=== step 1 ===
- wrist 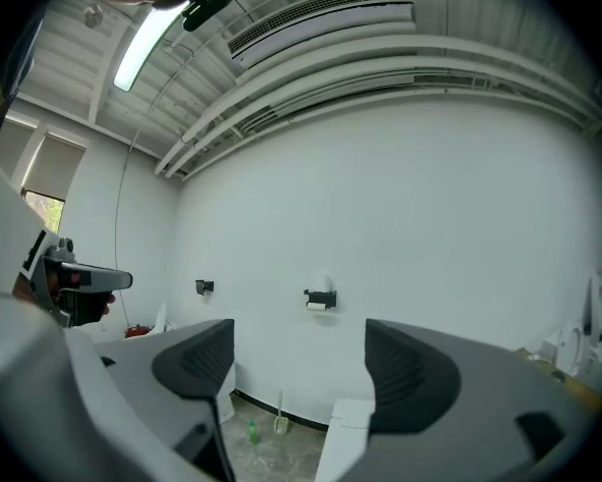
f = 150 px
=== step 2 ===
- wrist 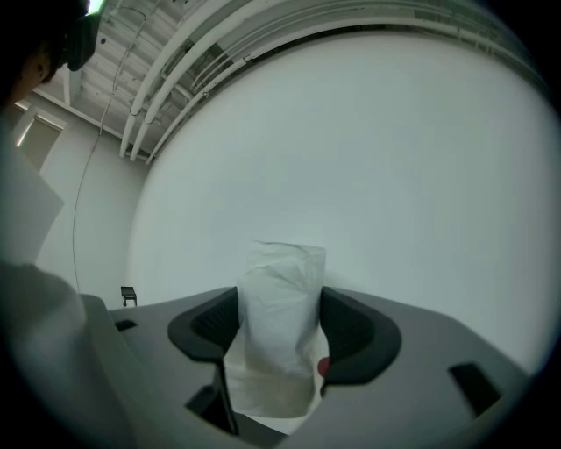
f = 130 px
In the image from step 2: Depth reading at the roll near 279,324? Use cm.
7.5 centimeters.

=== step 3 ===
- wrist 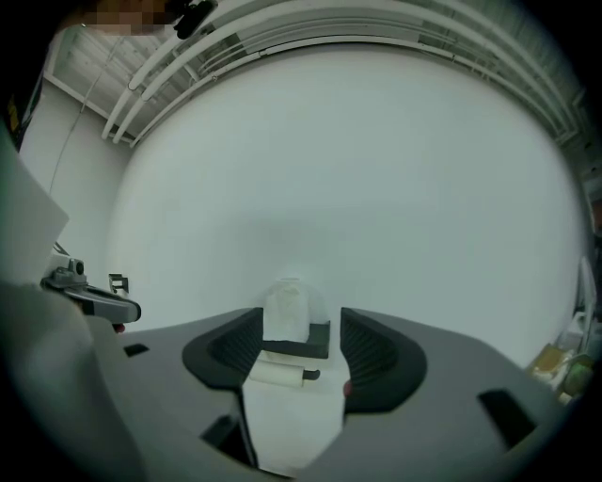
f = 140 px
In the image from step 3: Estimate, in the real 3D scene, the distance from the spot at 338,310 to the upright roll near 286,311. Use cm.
Best guess: 10.7 centimeters.

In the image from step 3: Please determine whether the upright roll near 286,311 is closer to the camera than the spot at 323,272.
yes

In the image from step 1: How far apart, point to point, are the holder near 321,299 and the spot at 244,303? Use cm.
The distance is about 63.9 centimeters.

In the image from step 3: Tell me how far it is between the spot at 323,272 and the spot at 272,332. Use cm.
The distance is about 15.2 centimeters.

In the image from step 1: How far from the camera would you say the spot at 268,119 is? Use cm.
I'd say 118.7 centimeters.

